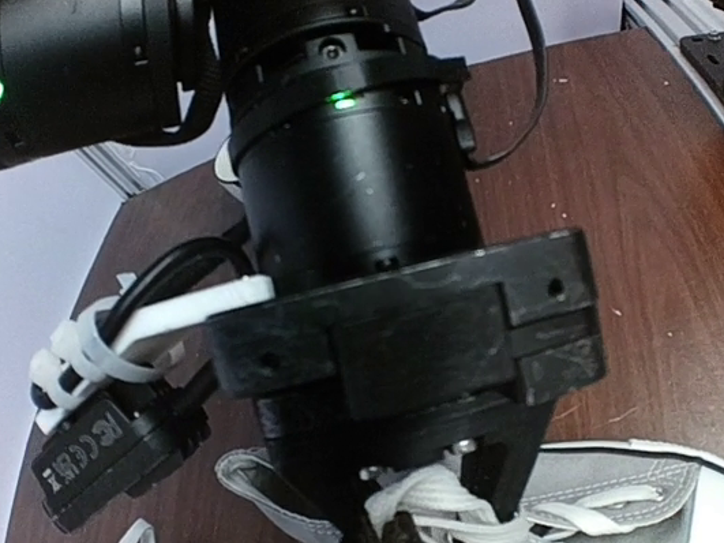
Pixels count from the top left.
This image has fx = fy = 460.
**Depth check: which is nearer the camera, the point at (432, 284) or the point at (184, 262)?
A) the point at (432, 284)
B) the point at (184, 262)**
A)

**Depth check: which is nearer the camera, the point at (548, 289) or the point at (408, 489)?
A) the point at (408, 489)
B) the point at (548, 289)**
B)

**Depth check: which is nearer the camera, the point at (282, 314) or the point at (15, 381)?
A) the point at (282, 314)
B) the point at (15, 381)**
A)

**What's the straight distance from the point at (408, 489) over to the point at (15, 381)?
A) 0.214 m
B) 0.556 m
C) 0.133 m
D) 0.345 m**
B)

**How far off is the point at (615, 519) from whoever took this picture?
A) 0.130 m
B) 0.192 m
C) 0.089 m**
A)

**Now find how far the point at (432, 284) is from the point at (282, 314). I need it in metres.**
0.022 m

